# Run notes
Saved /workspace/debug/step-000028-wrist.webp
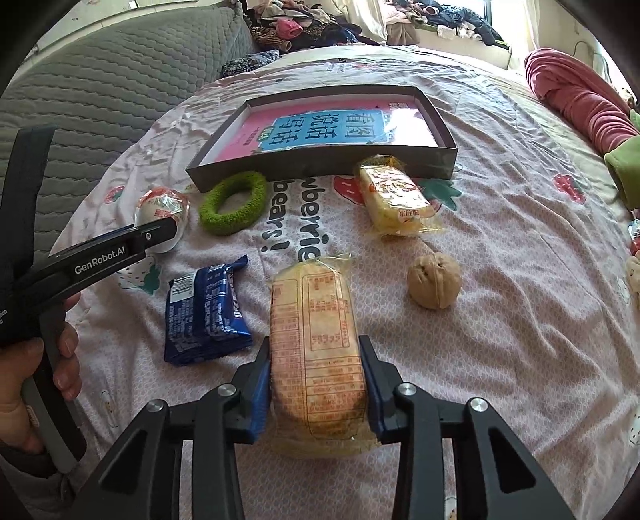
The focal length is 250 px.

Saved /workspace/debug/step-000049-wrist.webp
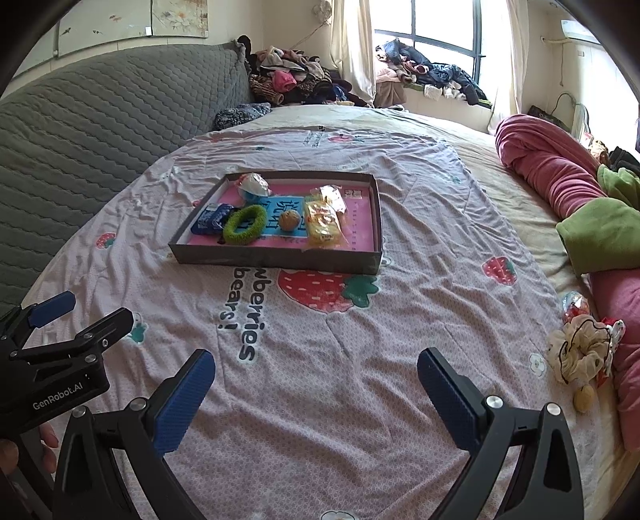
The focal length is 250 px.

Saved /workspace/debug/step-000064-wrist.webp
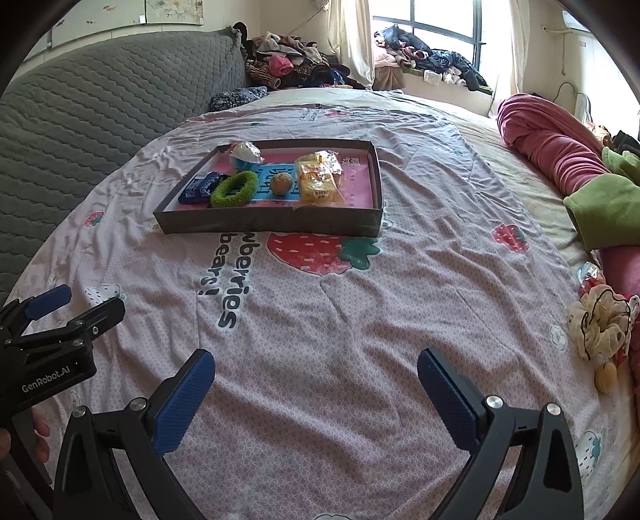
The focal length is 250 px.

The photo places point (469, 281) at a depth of 8.4 inches.
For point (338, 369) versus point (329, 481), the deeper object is point (338, 369).
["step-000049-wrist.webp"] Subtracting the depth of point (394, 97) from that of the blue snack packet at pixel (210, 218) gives -62.8 inches.
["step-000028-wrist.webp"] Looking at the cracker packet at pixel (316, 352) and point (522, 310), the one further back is point (522, 310).
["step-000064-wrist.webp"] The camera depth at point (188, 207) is 12.9 inches.
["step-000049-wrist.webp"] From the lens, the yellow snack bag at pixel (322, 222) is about 11.9 inches away.
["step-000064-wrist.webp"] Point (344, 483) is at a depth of 4.4 inches.
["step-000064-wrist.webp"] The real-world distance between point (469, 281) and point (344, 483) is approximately 8.2 inches.
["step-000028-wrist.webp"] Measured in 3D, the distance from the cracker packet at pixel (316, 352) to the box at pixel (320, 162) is 7.7 inches.
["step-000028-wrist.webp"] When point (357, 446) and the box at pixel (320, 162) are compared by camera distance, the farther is the box at pixel (320, 162).
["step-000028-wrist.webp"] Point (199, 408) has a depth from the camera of 2.5 inches.
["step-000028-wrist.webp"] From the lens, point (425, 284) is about 5.0 inches away.
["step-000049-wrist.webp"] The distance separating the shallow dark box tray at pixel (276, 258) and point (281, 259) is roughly 0.3 inches.
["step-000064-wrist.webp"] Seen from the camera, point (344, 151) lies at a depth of 16.1 inches.
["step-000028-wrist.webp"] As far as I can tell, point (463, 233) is 6.5 inches from the camera.
